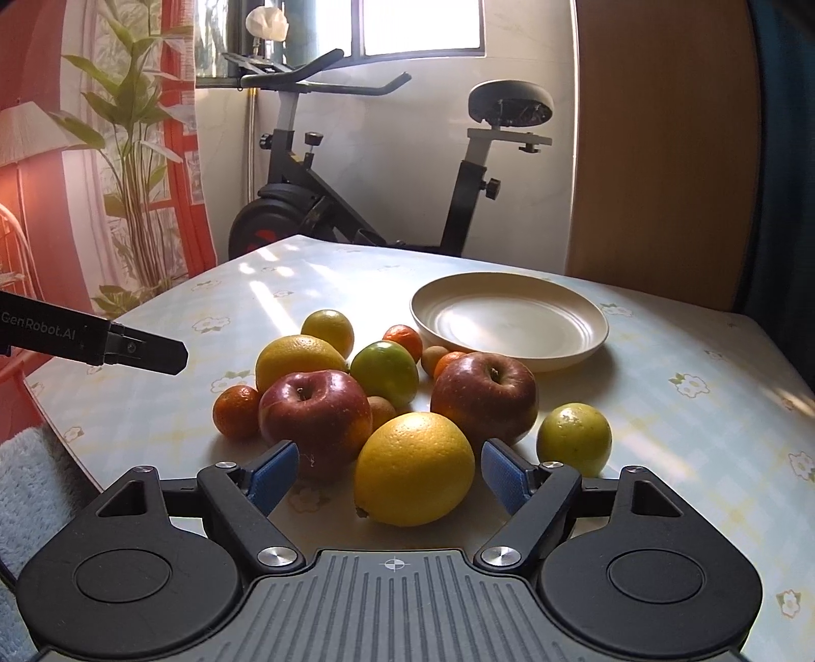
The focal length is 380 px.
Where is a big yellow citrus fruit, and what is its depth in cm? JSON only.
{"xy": [415, 469], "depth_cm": 16.4}
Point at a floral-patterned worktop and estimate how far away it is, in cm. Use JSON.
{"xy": [662, 367], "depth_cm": 30.1}
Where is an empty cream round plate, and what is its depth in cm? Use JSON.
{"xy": [510, 319], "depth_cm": 38.1}
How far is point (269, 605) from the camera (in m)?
0.046
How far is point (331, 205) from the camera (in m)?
1.019
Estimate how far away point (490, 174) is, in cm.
104.7
